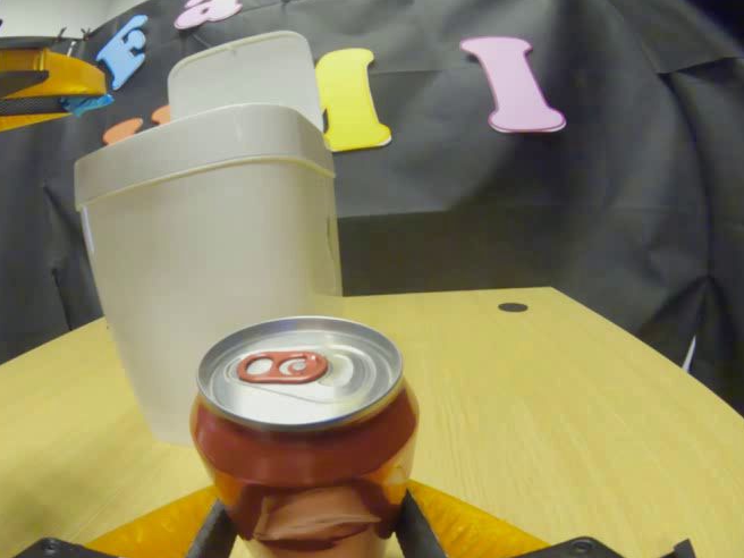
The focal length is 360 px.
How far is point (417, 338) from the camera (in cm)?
49.9
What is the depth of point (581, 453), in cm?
21.0
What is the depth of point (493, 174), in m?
0.604
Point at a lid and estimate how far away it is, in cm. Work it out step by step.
Pixel: (302, 372)
Edge pixels: (197, 373), (402, 373)
Span in pixels = 402 − 197 = 205 px
Real span ≈ 5.2 cm
Depth = focal length × real span ÷ span in pixels = 360 × 5.2 ÷ 205 = 9.1 cm
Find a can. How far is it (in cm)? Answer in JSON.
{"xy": [302, 417], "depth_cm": 7.5}
